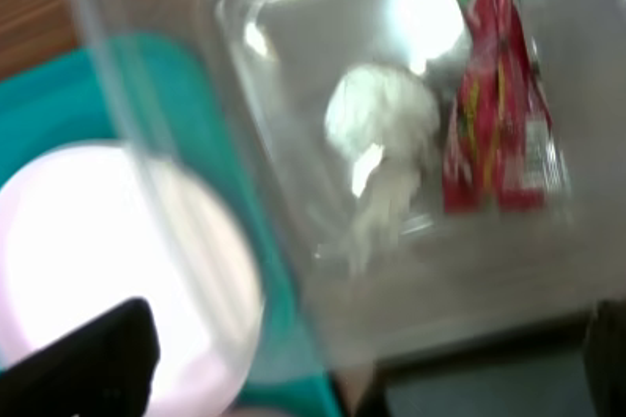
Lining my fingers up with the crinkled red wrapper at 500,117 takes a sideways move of 6.0 cm to the right.
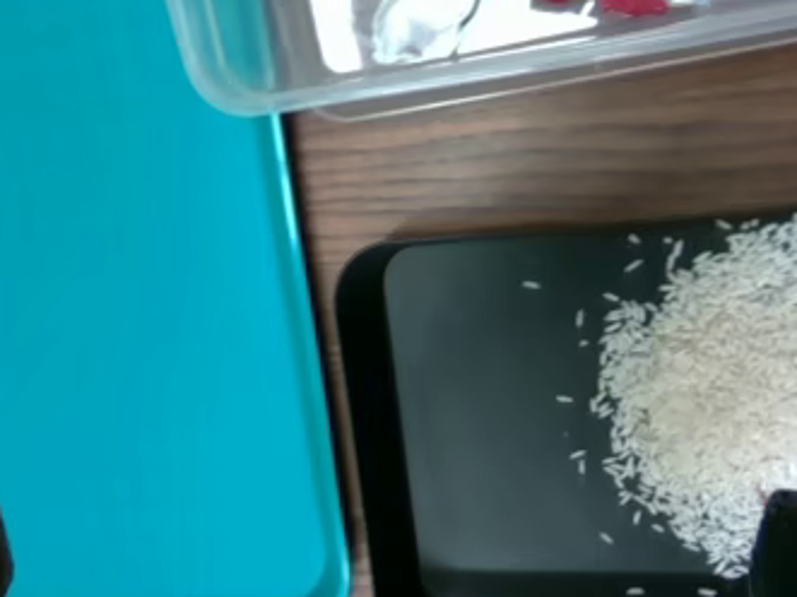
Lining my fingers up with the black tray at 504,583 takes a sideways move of 5.6 cm to the right.
